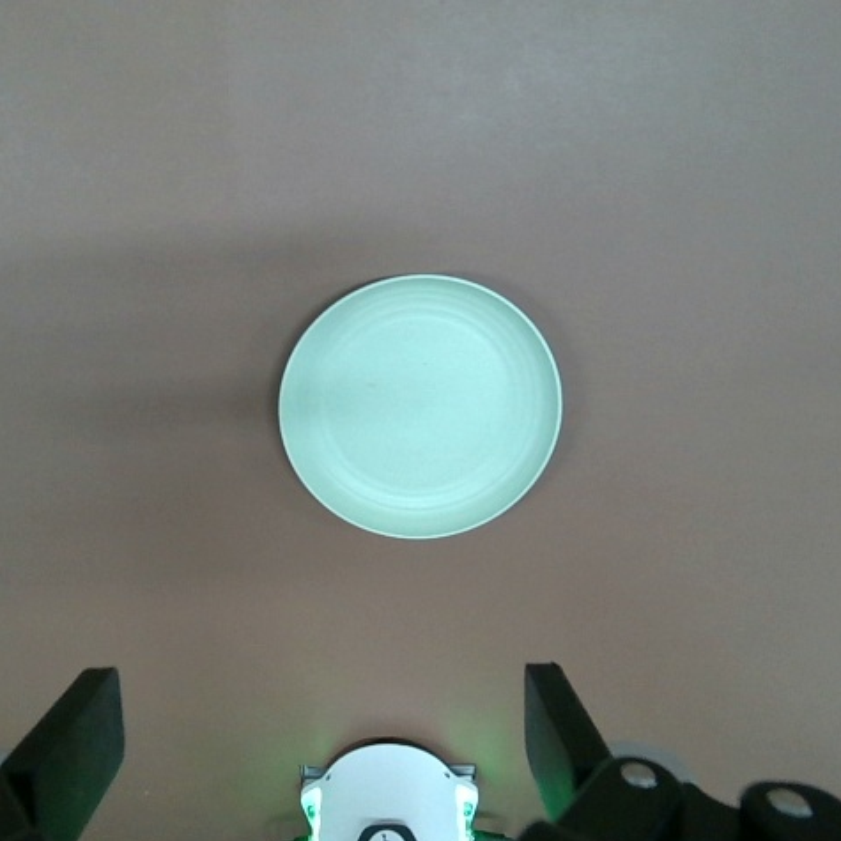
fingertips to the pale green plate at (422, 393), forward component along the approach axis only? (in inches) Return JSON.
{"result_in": 15.9}

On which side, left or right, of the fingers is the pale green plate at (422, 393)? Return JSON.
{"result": "right"}

